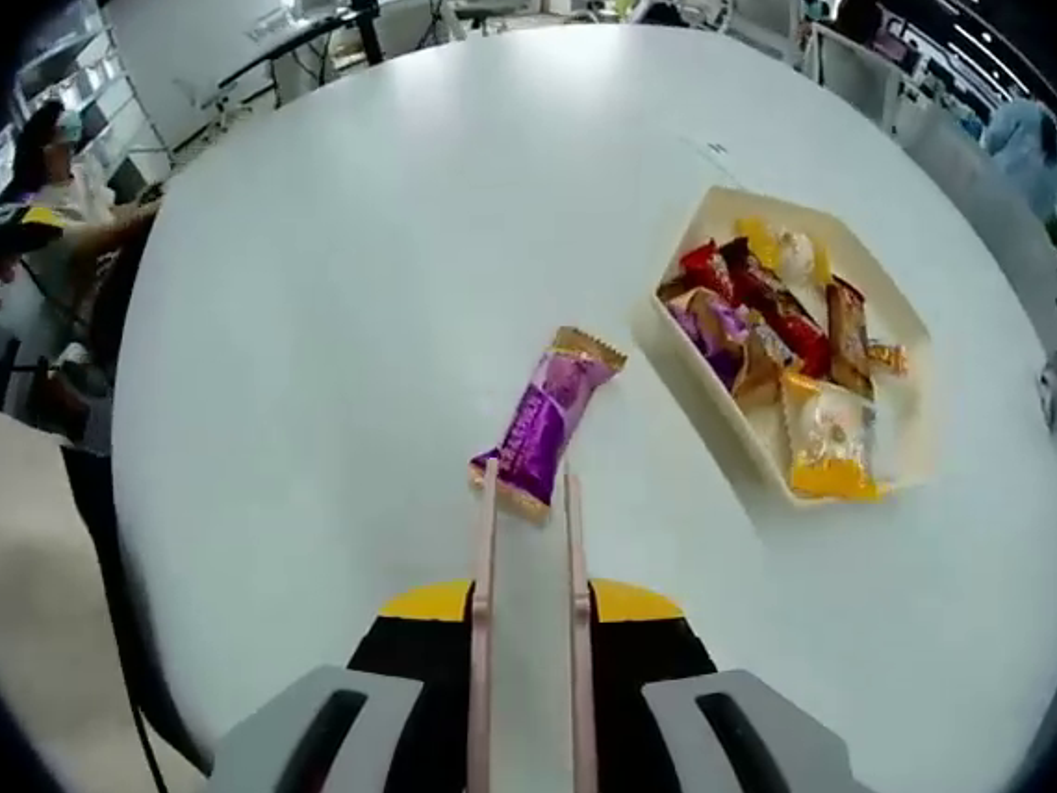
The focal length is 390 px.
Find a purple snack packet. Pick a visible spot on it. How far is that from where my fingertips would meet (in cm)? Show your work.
Where the fingertips would meet: at (566, 557), depth ≈ 12.8 cm
Purple snack packet: at (577, 362), depth ≈ 17.5 cm
Ahead = object depth - fingertip depth = 17.5 - 12.8 = 4.7 cm
Right of the fingertips ≈ 0.8 cm
Down from the fingertips ≈ -7.1 cm
Distance = √(ahead² + right² + down²) = √(4.7² + 0.8² + (-7.1)²) = 8.6 cm
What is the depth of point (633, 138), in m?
0.279
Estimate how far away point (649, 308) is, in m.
0.205
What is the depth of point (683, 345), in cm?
16.8
